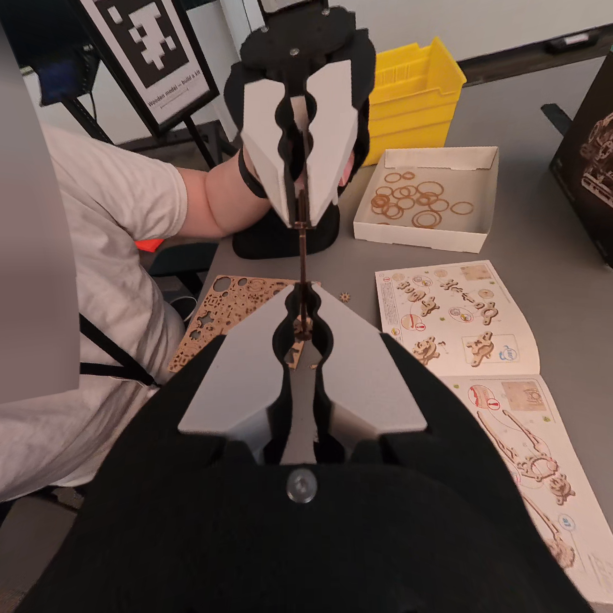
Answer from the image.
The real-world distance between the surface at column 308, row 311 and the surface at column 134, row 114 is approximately 126.6 in.
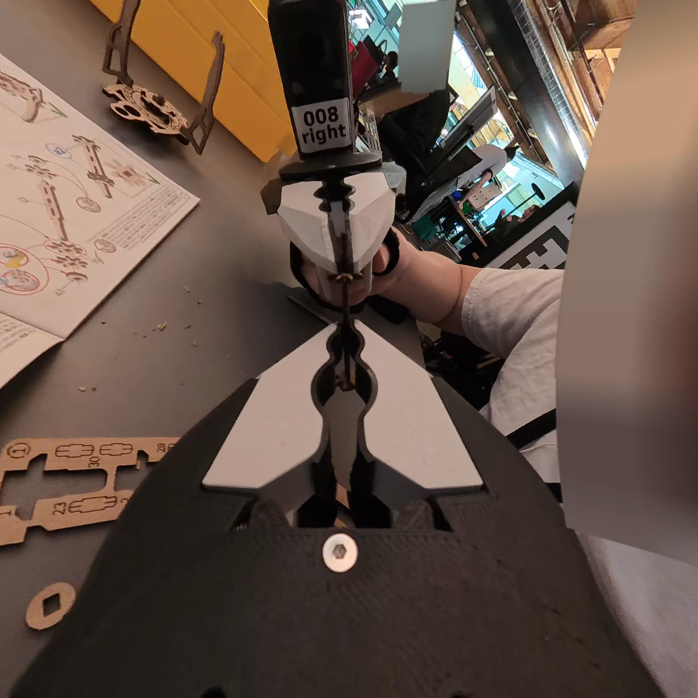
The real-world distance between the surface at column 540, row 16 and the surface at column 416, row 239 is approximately 138.4 in.
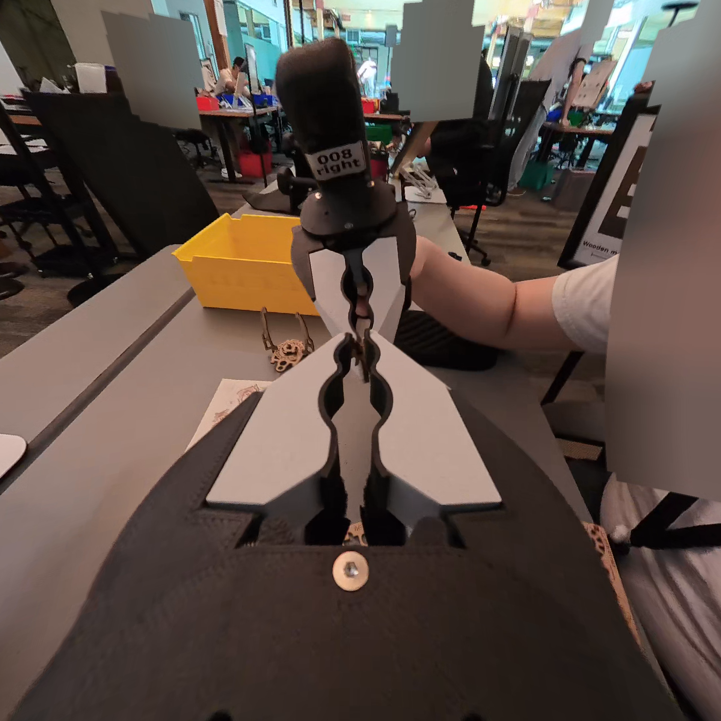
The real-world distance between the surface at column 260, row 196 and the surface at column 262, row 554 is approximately 52.5 in.
